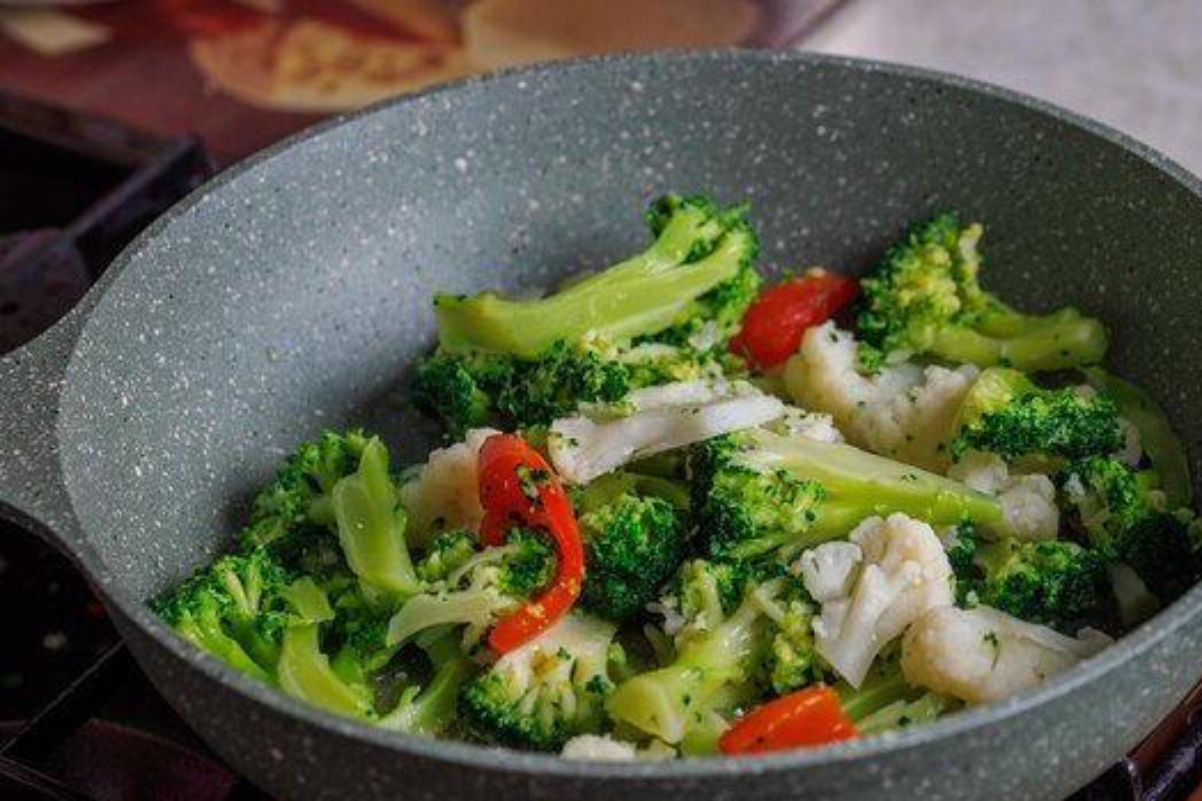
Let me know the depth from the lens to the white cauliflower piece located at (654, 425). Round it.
23 in.
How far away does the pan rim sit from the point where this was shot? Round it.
18 in.
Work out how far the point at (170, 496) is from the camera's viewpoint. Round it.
23 in.
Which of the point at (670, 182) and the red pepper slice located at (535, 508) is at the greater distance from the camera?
The point at (670, 182).
